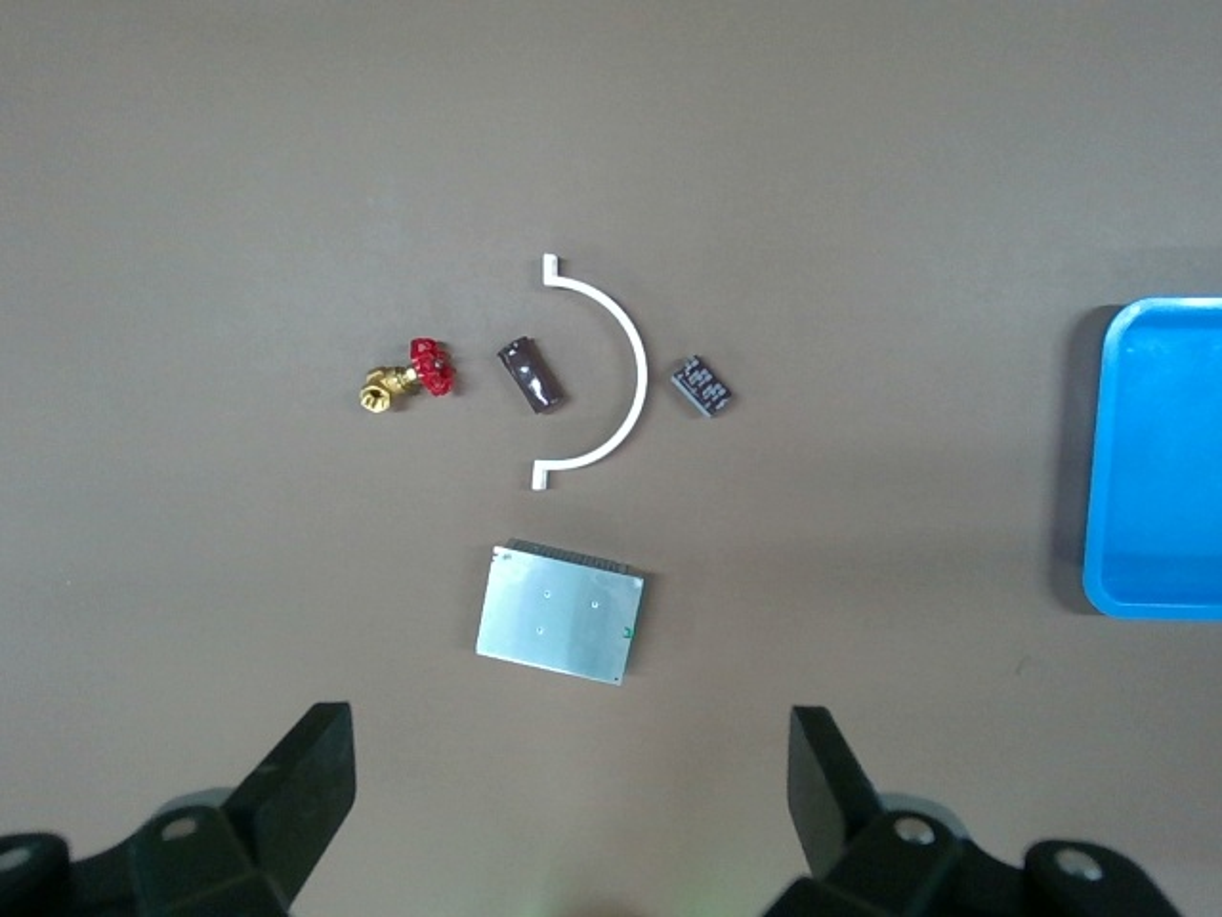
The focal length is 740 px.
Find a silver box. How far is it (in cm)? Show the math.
Location: (562, 610)
Opposite edges: (485, 594), (635, 627)
Size in pixels = √((635 - 485)² + (627 - 594)²) = 154 px
True size ≈ 13.0 cm
Distance from the camera = focal length · true size / size in pixels = 740 · 13.0 / 154 = 62.5 cm
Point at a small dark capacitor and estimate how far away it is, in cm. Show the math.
Location: (520, 354)
Opposite edges: (513, 343), (551, 409)
Size in pixels = √((551 - 513)² + (409 - 343)²) = 76 px
True size ≈ 6.4 cm
Distance from the camera = focal length · true size / size in pixels = 740 · 6.4 / 76 = 62.3 cm
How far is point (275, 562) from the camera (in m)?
0.681
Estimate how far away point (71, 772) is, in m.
0.720
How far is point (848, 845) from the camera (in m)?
0.109
